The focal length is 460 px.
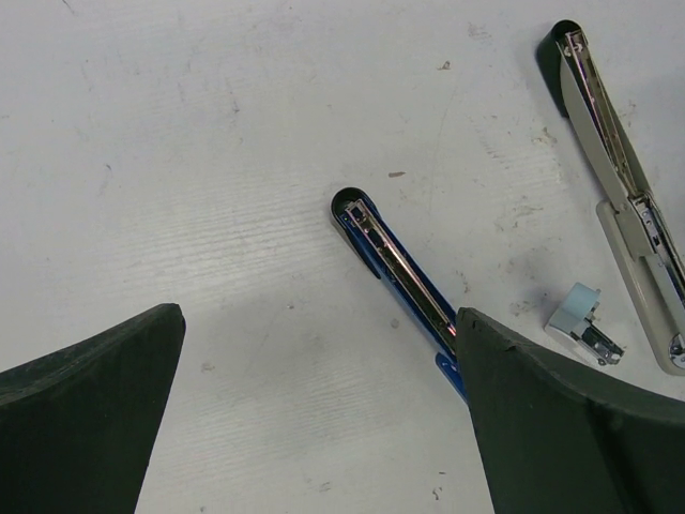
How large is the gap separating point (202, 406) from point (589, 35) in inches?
16.22

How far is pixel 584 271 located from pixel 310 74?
26.0 cm

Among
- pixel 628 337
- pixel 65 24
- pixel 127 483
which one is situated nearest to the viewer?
pixel 127 483

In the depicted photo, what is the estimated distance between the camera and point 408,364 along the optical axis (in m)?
0.342

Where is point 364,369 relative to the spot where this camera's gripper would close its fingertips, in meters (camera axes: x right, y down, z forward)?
(0.024, 0.063, 0.188)

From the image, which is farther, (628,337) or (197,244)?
(628,337)

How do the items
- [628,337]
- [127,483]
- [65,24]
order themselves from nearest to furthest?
[127,483]
[65,24]
[628,337]

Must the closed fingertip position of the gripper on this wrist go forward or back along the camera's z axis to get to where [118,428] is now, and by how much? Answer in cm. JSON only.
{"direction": "back", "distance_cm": 4.5}

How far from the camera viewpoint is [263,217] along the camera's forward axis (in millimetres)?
330

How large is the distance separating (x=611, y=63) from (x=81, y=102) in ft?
1.328

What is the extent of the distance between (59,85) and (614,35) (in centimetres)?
42.5

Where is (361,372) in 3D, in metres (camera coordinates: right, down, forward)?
(0.014, 0.084, 0.337)

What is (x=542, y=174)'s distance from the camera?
1.193 feet

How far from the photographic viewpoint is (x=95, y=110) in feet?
1.036

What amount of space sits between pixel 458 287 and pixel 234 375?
17.6cm

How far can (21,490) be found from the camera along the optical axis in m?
0.072

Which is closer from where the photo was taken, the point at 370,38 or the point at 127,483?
the point at 127,483

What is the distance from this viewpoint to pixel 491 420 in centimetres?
11.5

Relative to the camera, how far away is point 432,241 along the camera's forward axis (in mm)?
349

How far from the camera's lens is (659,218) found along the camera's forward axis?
35.0cm

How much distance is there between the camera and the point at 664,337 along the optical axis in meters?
0.370

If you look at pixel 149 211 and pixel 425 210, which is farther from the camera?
pixel 425 210

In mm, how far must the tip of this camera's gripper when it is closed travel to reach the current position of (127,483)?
69

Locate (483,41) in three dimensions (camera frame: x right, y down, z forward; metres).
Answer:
(0.109, -0.167, 0.360)

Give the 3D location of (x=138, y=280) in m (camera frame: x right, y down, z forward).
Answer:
(-0.141, 0.016, 0.316)

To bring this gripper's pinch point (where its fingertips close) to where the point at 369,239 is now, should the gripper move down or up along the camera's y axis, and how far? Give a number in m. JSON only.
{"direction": "up", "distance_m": 0.031}

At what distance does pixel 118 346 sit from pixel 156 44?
0.289 metres
